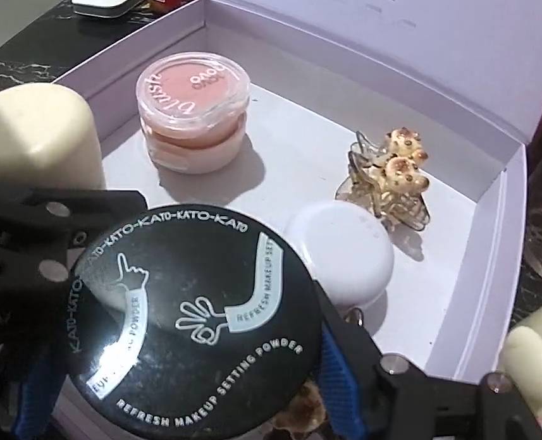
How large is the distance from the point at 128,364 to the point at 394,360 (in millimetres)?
62

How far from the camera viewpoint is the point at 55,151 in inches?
4.06

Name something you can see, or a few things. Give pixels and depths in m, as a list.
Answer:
- brown clip (295,418): 0.113 m
- small white jar (343,253): 0.151 m
- cream oval case (26,139): 0.101 m
- open lilac box (501,253): 0.155 m
- black round powder jar (191,328): 0.090 m

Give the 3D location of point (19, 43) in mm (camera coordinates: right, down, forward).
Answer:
(-225, -163, 275)

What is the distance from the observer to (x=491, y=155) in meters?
0.198

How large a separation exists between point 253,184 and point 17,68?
0.738ft

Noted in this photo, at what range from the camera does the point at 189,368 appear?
0.084 metres

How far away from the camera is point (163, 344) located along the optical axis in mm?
86

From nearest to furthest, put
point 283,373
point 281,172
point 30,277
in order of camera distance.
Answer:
1. point 30,277
2. point 283,373
3. point 281,172

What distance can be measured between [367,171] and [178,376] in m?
0.138

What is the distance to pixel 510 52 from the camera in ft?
0.553

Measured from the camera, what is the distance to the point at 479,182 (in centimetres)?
21.4

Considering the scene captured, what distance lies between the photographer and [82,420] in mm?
129

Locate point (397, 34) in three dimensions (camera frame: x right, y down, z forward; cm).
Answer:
(7.5, -9.9, 19.1)

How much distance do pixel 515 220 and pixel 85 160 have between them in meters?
0.182

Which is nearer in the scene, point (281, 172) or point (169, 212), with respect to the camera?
point (169, 212)

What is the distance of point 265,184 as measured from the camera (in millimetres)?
211

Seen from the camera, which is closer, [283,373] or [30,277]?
[30,277]
